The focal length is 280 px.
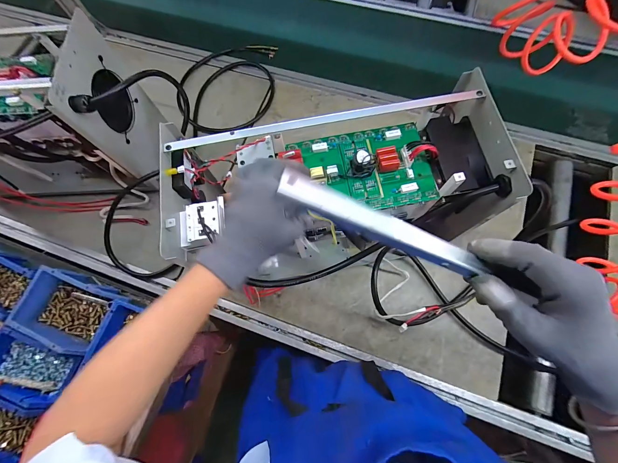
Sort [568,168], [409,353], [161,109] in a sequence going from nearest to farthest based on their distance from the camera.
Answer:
[409,353] < [568,168] < [161,109]

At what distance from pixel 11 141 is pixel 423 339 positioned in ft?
2.889

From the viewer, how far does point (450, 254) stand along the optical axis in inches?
9.21

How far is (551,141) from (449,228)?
0.460m

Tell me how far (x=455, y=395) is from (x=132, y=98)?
2.959 ft

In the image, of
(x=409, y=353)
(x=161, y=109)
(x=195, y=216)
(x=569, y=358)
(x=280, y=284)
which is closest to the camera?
(x=569, y=358)

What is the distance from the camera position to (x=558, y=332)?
0.716ft

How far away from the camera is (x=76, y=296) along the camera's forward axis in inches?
23.21

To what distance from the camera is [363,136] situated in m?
0.436

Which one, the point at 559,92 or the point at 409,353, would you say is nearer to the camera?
the point at 409,353

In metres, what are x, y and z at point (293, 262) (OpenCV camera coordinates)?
(-0.034, 0.068, 0.631)

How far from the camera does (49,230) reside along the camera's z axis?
0.733m

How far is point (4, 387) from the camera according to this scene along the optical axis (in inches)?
20.32

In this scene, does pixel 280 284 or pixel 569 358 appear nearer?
pixel 569 358

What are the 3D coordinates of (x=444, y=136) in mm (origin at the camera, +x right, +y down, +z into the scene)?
(207, -145, 433)

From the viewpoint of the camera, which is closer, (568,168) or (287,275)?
(287,275)

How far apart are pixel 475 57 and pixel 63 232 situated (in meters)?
1.225

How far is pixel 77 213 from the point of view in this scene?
729 mm

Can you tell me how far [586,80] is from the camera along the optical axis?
75.2cm

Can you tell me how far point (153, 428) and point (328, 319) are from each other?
22.70 inches

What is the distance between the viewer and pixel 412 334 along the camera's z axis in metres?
0.583

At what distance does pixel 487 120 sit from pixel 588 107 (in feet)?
2.190

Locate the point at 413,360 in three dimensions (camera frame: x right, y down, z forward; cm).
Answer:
(20.9, 25.9, 57.0)
